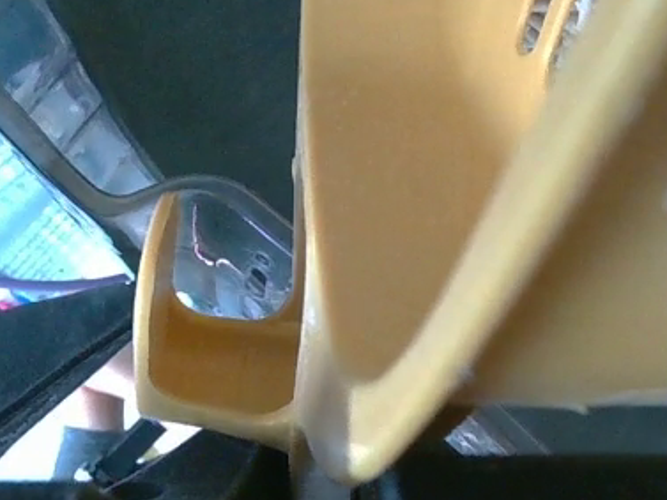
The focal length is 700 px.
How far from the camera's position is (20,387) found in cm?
14.4

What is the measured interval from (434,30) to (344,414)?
2.33 inches

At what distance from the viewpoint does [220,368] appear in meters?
0.093

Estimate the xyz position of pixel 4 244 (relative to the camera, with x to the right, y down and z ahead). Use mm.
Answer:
(-348, -5, 750)

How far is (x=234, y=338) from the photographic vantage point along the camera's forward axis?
0.097 metres

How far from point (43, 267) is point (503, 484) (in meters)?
0.799

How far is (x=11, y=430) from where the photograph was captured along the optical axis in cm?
14.0

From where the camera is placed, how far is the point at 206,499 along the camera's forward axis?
0.206ft

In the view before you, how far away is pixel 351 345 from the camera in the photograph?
71 mm

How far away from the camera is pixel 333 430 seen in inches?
2.71

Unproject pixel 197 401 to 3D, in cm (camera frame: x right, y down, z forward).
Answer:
(-1.7, 1.9, 8.9)

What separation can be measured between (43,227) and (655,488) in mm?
799

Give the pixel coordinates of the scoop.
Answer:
(492, 115)

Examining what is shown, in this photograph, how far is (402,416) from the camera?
2.39 inches
